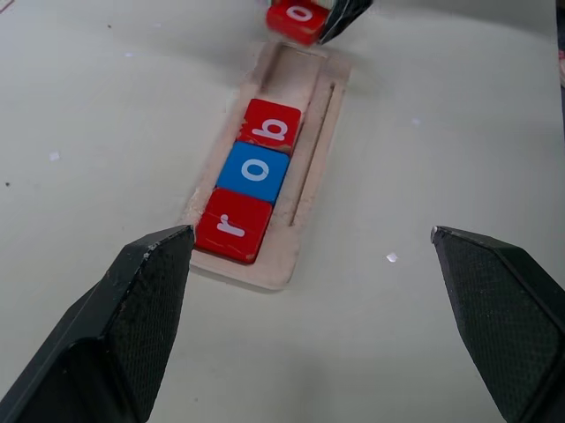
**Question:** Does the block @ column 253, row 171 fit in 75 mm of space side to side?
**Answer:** Yep

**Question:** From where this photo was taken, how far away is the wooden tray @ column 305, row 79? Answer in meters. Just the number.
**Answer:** 0.224

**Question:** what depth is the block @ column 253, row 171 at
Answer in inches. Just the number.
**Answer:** 7.2

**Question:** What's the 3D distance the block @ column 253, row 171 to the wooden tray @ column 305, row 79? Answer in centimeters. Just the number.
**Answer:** 8.3

